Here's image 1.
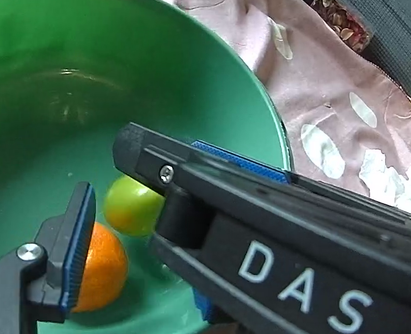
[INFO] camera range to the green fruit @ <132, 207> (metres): 0.148
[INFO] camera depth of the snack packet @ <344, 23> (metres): 0.464
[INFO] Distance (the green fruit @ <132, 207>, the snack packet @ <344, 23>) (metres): 0.490
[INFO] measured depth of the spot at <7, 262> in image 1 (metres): 0.071
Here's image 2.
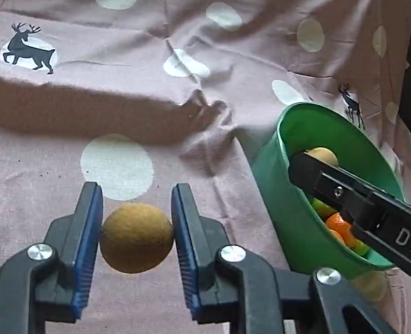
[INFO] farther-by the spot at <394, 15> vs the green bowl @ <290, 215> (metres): 0.335
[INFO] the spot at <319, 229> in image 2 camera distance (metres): 0.234
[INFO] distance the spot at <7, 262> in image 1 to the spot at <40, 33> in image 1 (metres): 0.167
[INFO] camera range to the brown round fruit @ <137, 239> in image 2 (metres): 0.104
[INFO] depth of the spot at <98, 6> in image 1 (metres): 0.178
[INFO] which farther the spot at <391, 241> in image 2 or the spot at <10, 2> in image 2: spot at <10, 2> in image 2
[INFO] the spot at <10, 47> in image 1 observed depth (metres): 0.168
